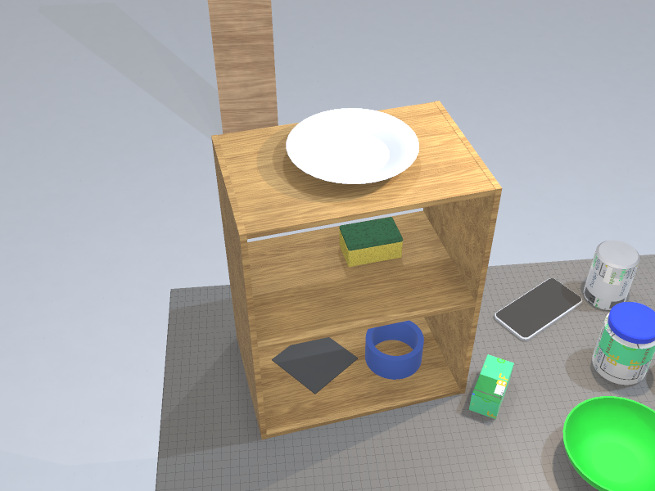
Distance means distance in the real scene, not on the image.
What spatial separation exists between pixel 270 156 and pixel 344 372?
0.42m

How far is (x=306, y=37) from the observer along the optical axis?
410.3 centimetres

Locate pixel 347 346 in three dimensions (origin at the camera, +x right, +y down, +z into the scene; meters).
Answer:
(0.034, 0.173, 1.324)

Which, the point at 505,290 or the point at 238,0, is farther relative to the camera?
the point at 238,0

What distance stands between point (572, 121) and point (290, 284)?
2.68 m

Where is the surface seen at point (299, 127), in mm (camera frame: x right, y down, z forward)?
(-38, -161, 1053)

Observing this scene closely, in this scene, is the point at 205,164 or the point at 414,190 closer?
the point at 414,190

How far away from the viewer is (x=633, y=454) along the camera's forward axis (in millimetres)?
1168

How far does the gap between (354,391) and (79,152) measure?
2435 mm

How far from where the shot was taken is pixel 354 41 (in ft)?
13.34

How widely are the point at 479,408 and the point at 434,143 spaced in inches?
17.34

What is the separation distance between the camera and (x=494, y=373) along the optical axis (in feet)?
4.06

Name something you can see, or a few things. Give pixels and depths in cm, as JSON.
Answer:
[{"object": "tile", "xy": [315, 362], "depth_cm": 129.6}, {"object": "sponge", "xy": [370, 241], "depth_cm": 115.6}]

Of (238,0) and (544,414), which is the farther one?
(238,0)

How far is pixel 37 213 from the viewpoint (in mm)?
3019

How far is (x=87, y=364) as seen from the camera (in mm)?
2458

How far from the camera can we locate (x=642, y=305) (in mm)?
1244

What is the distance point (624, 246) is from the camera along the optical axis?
1358 mm
